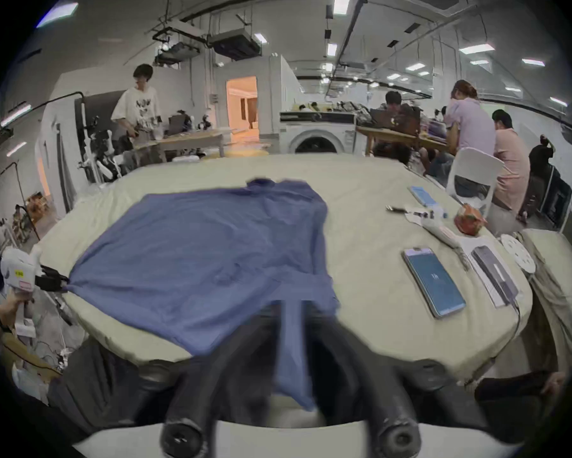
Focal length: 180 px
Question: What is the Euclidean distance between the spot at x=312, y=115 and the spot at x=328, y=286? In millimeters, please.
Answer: 1286 mm.

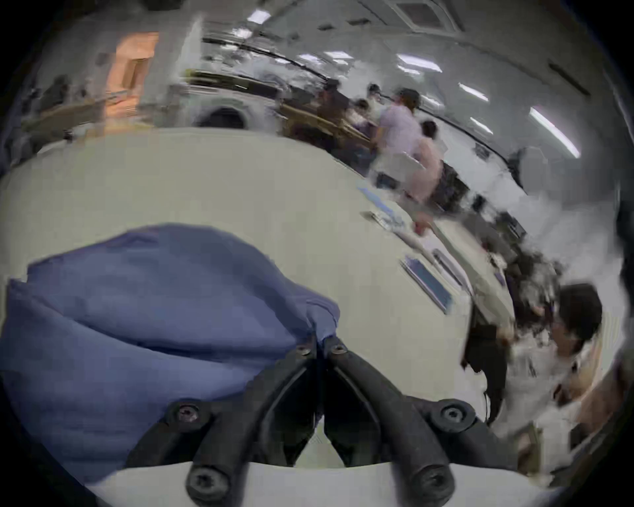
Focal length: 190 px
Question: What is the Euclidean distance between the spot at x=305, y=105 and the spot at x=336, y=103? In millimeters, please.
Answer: 255 mm.

